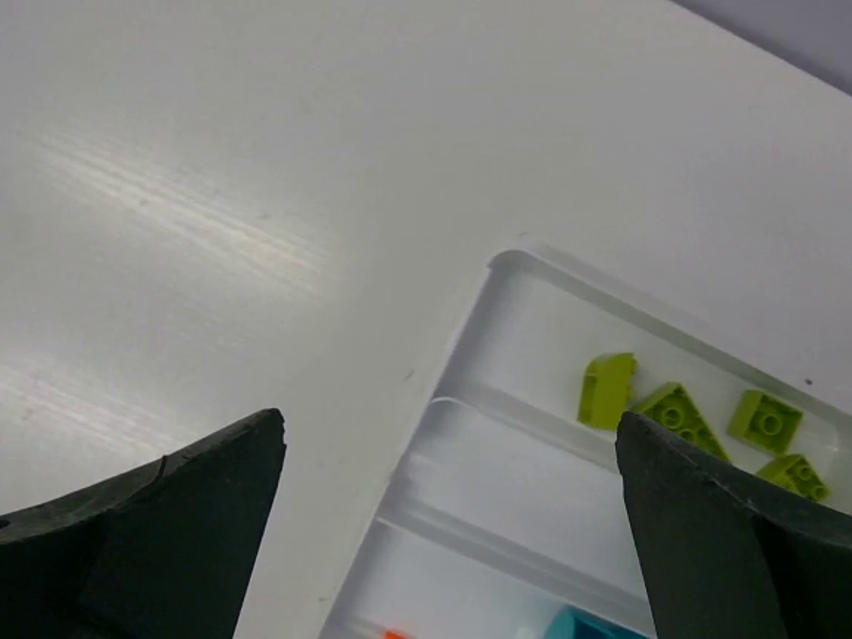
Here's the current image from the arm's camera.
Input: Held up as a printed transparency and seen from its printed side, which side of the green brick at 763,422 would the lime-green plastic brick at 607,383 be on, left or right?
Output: Left.
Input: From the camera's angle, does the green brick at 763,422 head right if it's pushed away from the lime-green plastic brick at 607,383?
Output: Yes.
